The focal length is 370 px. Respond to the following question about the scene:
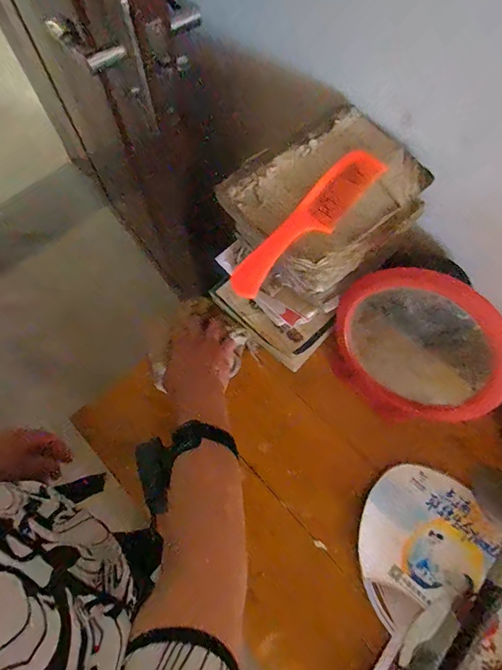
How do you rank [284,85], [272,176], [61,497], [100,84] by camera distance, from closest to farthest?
1. [61,497]
2. [272,176]
3. [100,84]
4. [284,85]

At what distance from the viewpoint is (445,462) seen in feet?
1.639

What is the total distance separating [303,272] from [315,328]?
0.559 ft

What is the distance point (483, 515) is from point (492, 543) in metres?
0.031

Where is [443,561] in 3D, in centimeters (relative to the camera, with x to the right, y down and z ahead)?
(24.3, 28.6, 46.5)

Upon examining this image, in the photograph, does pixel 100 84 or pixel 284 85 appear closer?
pixel 100 84

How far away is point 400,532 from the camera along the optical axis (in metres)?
0.473

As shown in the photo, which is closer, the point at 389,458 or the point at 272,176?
the point at 272,176

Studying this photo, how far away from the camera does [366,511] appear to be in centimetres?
47.5

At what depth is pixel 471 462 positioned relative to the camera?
19.36 inches

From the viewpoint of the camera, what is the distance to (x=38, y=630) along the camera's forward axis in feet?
0.630

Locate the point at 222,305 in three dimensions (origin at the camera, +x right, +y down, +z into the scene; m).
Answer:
(-0.043, -0.045, 0.564)

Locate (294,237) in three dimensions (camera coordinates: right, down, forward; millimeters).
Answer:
(44, -99, 376)

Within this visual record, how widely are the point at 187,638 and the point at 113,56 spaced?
55.9 cm

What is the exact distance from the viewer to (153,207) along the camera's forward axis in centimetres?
58.3

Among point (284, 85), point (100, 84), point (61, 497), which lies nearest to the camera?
point (61, 497)

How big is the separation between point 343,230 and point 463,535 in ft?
1.368

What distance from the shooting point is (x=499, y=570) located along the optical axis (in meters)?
0.417

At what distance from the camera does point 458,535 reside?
1.553 feet

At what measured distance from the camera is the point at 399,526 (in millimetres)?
475

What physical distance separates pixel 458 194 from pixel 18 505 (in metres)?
0.907

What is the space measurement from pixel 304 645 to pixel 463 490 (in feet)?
0.913

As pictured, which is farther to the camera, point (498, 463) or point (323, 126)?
point (498, 463)
